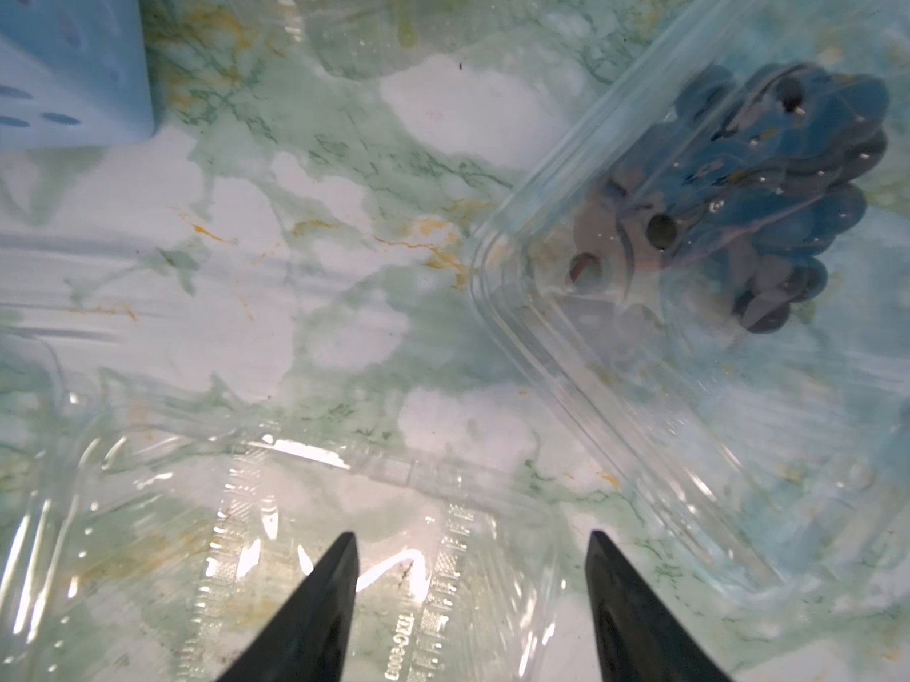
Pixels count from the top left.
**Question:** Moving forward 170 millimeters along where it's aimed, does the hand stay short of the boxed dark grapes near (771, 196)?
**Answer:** No

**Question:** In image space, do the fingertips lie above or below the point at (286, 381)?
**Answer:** Below

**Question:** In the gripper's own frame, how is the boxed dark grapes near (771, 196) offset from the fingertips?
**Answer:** 101 millimeters right, 70 millimeters up, 70 millimeters forward

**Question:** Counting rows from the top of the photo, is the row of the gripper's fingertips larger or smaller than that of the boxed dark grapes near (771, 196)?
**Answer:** Larger

